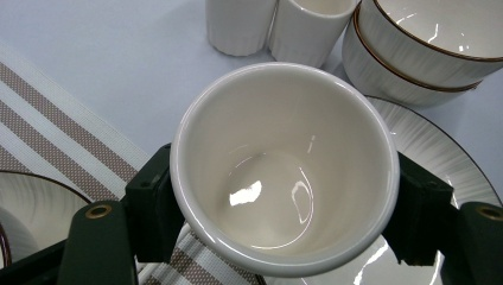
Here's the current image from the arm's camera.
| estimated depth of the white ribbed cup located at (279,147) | 11.6 centimetres |
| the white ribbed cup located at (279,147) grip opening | 6.4 centimetres |
